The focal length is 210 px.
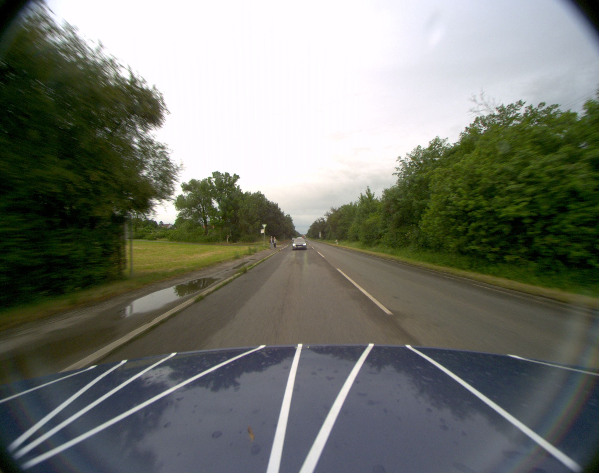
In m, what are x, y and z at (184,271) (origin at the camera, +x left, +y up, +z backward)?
(5.46, -1.56, -9.91)

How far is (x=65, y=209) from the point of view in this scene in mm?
5598

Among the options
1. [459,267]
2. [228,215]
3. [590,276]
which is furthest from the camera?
[228,215]

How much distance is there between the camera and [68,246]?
552 cm

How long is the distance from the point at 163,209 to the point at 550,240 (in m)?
14.5

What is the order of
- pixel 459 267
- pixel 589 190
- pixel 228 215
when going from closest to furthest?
pixel 589 190, pixel 459 267, pixel 228 215

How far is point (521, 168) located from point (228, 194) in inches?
1931

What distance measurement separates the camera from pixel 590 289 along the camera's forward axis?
21.9 feet

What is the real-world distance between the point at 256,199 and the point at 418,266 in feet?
139

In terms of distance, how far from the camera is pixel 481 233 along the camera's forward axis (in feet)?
29.0

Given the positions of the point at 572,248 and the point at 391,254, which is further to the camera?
the point at 391,254

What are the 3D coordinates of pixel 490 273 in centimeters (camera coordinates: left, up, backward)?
(-817, -147, -905)

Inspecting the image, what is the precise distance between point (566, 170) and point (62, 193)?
14.7 meters

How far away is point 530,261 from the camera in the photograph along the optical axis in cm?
821

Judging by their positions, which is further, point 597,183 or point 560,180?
point 560,180

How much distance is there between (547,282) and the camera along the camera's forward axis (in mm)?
7476

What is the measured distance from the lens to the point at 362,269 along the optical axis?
1074cm

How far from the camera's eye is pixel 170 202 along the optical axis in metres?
9.73

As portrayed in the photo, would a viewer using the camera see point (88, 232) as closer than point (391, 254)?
Yes

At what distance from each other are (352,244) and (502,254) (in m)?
25.4

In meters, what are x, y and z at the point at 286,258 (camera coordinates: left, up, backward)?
(1.15, -1.58, -17.17)

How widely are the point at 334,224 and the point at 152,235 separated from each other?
48014mm

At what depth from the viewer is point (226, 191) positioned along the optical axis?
4918 centimetres
